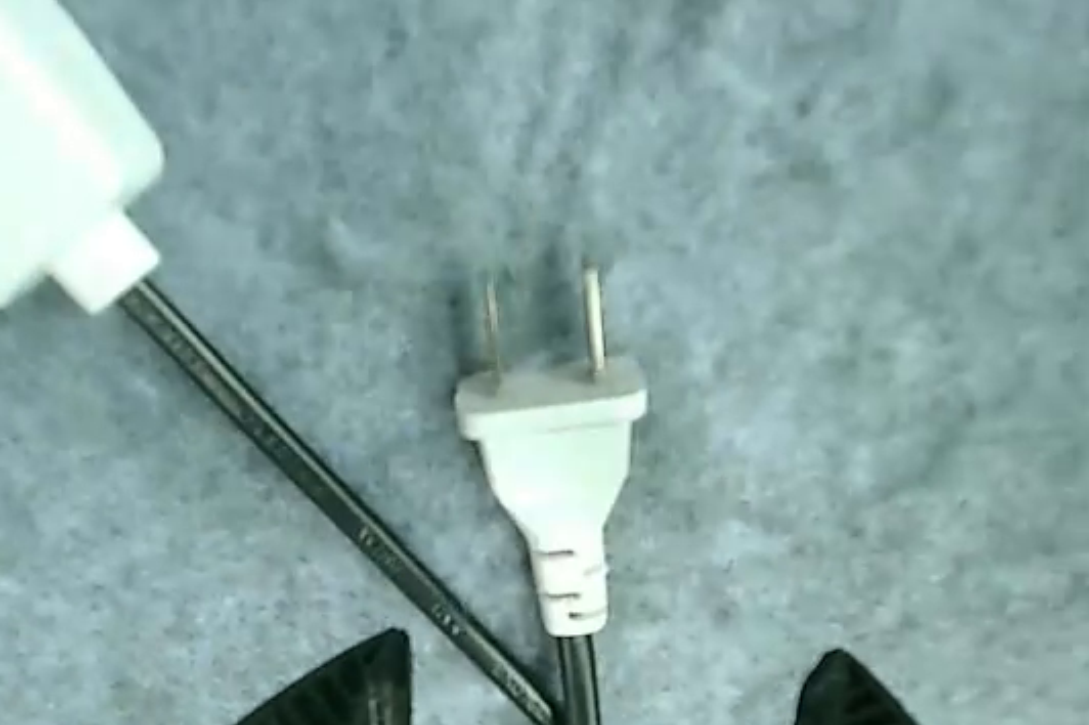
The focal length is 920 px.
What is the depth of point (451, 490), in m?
0.132
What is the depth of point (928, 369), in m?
0.125
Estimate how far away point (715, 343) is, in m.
0.123
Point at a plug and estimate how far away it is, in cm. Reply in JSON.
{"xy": [553, 431], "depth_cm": 11.7}
